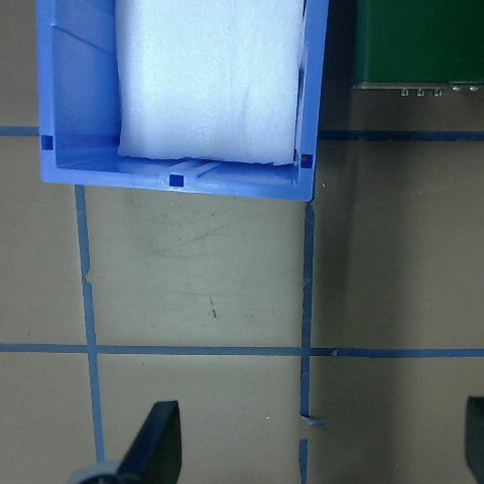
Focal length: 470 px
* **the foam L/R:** left
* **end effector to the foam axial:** 0.288 m
